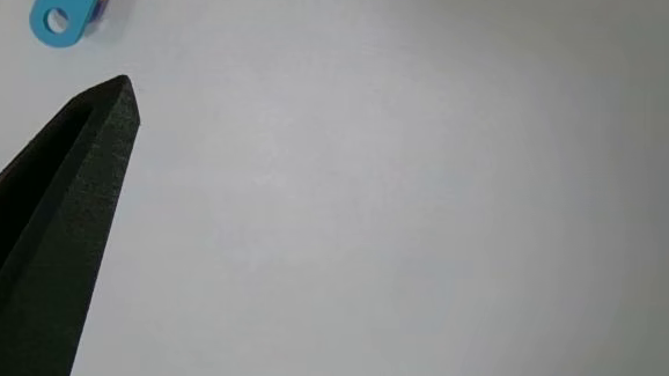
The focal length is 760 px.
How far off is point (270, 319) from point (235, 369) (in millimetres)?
28

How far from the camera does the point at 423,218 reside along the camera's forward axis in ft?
0.96

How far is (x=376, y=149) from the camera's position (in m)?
0.29

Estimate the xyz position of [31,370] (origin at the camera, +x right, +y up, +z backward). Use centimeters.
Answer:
(-3.4, -2.1, -8.9)

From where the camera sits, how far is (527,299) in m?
0.29

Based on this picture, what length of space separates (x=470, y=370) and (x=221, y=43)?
0.532 ft

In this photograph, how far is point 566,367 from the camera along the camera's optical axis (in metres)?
0.30

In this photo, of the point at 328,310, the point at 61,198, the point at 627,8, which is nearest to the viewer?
the point at 61,198

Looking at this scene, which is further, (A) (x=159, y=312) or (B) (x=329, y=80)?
(A) (x=159, y=312)

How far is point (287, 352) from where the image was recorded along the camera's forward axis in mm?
315

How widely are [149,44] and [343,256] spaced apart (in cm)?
11.1

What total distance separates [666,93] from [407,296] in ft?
0.41

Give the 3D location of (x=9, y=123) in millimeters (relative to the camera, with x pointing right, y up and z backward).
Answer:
(-129, 26, -305)

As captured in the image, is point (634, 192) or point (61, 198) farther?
point (634, 192)

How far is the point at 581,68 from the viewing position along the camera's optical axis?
0.27 meters

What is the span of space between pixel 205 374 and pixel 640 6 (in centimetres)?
22.5

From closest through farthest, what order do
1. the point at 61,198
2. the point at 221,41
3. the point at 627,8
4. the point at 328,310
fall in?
the point at 61,198
the point at 627,8
the point at 221,41
the point at 328,310

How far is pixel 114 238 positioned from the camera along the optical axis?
0.31 metres

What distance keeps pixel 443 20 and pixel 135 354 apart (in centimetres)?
18.8

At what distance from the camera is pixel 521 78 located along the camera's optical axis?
0.27 m

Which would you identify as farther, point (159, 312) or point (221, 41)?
point (159, 312)

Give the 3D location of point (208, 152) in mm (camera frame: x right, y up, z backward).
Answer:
(-49, 14, -296)

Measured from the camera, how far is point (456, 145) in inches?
11.10
